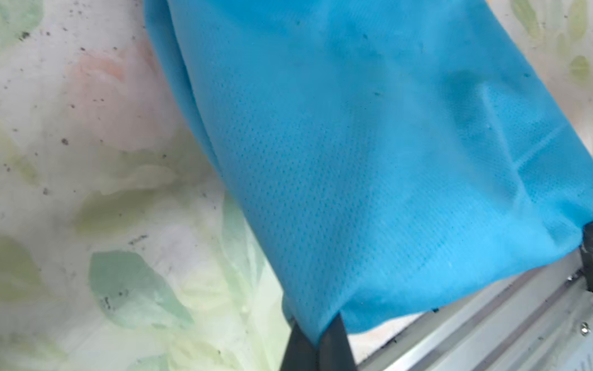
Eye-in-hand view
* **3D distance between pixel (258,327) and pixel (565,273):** 27.2 cm
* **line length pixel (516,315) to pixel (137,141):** 28.4 cm
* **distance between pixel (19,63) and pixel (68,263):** 7.4 cm
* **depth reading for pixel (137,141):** 16.3 cm
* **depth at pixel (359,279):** 10.1 cm
